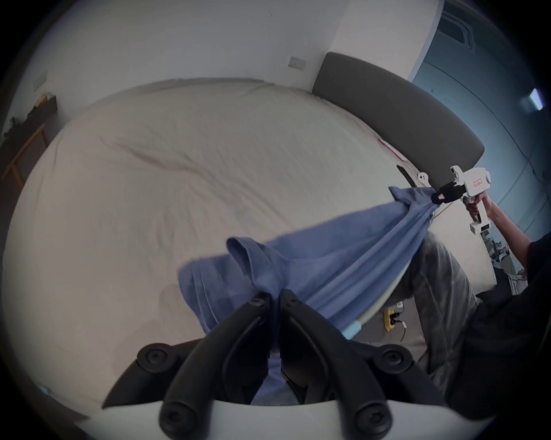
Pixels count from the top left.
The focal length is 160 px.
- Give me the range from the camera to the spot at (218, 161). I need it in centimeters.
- roughly 28.4cm
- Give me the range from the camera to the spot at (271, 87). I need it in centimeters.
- roughly 89.7cm
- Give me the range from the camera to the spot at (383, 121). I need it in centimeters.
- roughly 84.8cm
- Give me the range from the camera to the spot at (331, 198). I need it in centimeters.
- roughly 31.3cm
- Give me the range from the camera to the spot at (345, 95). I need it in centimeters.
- roughly 101.1cm
